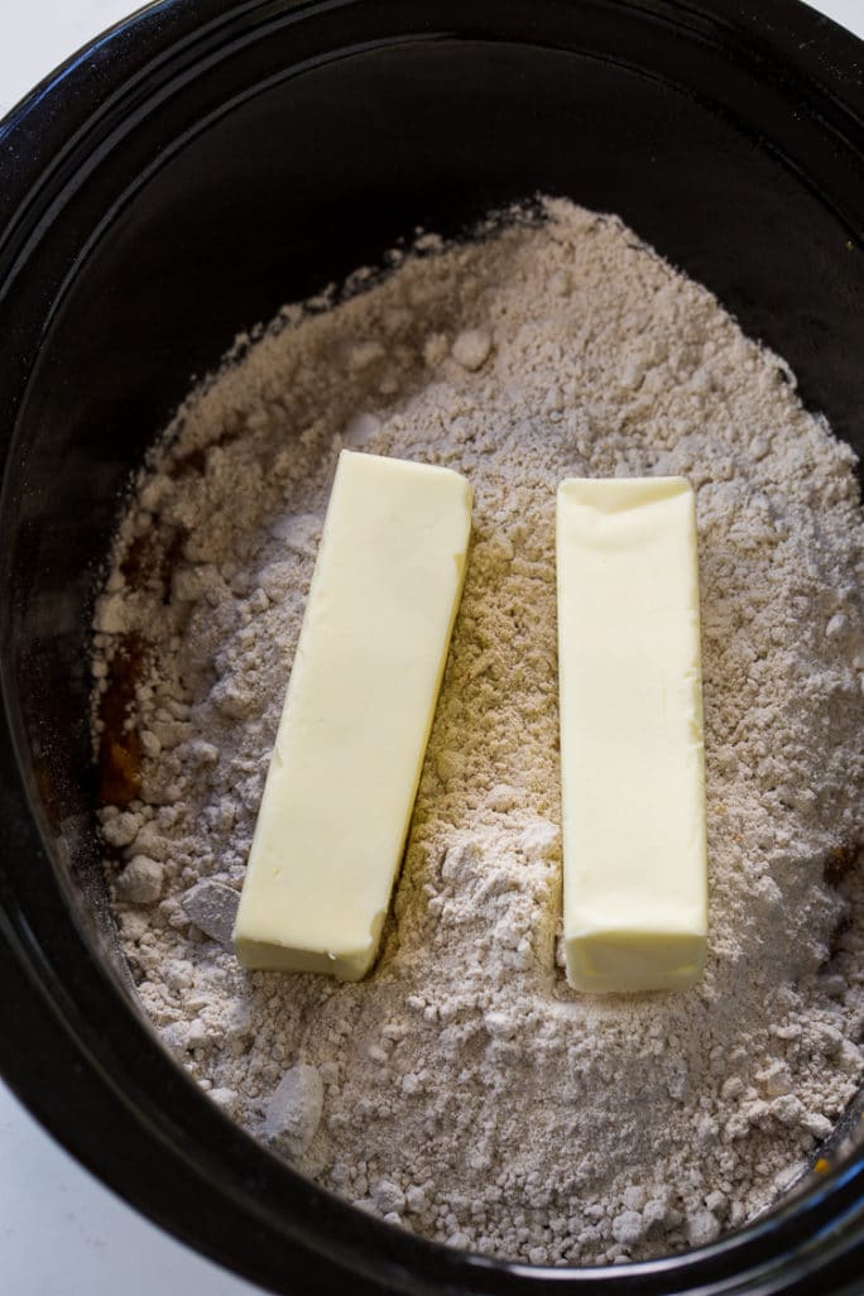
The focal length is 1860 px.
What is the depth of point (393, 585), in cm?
44.7
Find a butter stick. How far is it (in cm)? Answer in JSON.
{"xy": [354, 715], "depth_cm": 43.7}
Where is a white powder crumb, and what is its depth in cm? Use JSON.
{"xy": [296, 1109], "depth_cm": 41.2}
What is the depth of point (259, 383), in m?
0.506
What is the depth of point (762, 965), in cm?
42.6
